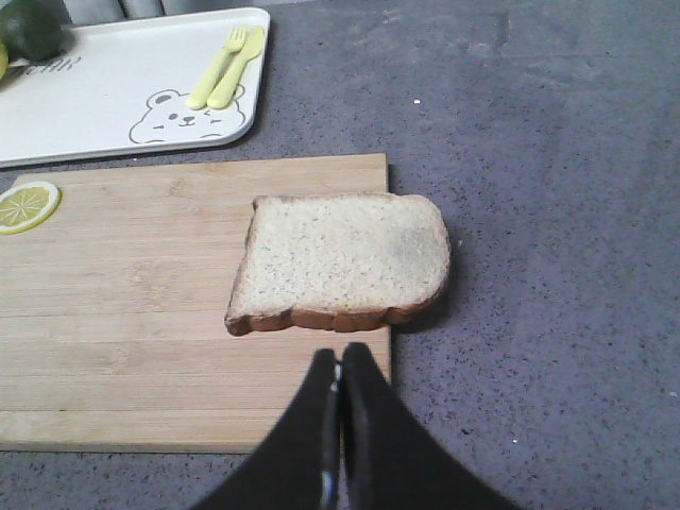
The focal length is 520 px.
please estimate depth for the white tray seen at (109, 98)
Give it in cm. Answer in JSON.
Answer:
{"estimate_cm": 56.3}
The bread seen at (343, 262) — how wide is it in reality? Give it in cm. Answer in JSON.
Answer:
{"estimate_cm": 13.5}
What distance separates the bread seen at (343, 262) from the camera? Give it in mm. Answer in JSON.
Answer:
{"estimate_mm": 337}
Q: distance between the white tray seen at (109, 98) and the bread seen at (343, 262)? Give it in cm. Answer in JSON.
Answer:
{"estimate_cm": 37.3}
